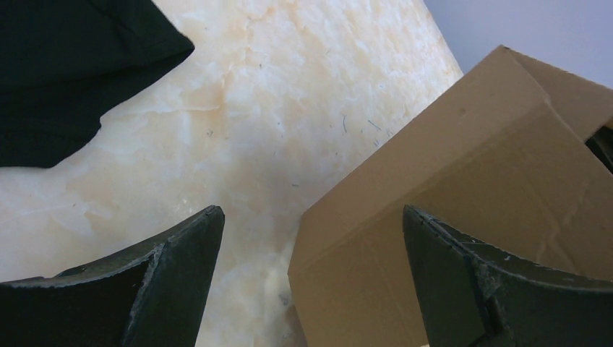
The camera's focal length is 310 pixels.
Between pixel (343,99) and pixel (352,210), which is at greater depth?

pixel (343,99)

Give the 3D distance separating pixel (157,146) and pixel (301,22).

roughly 21.3 cm

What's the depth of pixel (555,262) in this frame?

roughly 11.0 cm

